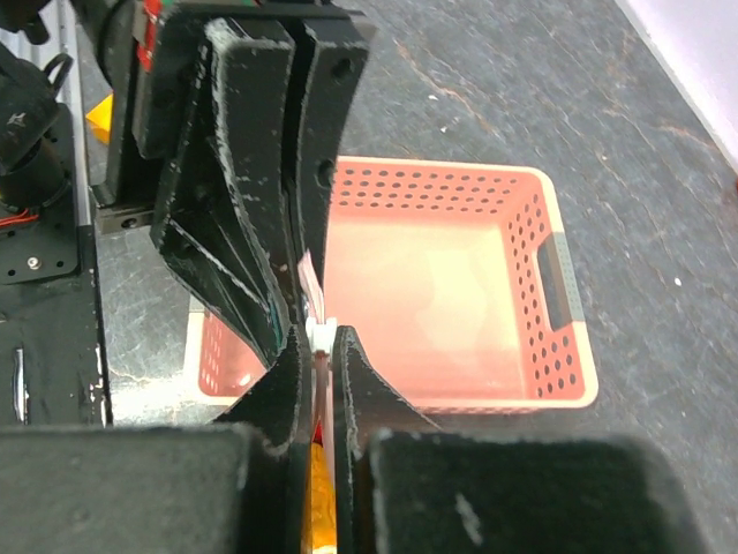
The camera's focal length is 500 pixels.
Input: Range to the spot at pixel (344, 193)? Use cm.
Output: Roughly 46.0 cm.
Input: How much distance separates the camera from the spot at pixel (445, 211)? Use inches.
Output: I'd estimate 19.6 in.
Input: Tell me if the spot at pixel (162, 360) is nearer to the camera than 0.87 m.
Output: yes
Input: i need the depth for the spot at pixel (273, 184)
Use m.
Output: That's 0.150 m.
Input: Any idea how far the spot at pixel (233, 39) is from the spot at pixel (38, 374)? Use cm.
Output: Straight line: 38.4 cm.
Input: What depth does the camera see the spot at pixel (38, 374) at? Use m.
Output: Roughly 0.386 m.
